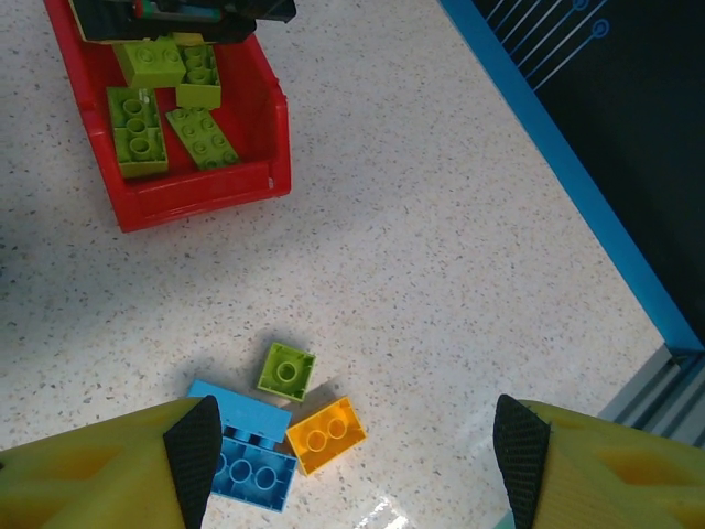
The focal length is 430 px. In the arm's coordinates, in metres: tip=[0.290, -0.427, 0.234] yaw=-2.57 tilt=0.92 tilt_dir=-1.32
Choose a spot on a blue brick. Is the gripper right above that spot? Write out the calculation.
Blue brick: at (251, 475)
Going straight down, the gripper lands at: (239, 430)
Gap right in the image ≈ 0.012 m
Gap up in the image ≈ -0.026 m
Image right, in the arm's axes = (cos(yaw), sin(yaw)) = (cos(-2.57), sin(-2.57)) = (-0.841, -0.541)
Image up, in the arm's axes = (-sin(yaw), cos(yaw)) = (0.541, -0.841)
Move = gap right × image right + gap up × image up = 0.012 × (-0.841, -0.541) + (-0.026) × (0.541, -0.841) = (-0.024, 0.015) m
Goal = tip + move = (0.290, -0.427) + (-0.024, 0.015) = (0.266, -0.412) m
Distance to move = √((-0.024)² + 0.015²) = 0.028 m
Lined up (within 0.02 m)? 0.028 ≥ 0.02, so no
